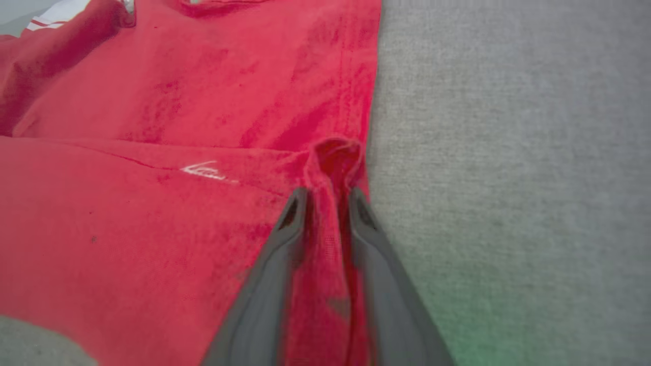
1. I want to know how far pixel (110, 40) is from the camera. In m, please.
0.190
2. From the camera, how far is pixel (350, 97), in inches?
4.4
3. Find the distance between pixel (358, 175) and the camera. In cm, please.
9.8
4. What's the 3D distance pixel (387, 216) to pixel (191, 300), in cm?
7.8
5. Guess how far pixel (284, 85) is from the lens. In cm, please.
11.9
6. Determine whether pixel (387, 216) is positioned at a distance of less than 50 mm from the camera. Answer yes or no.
no
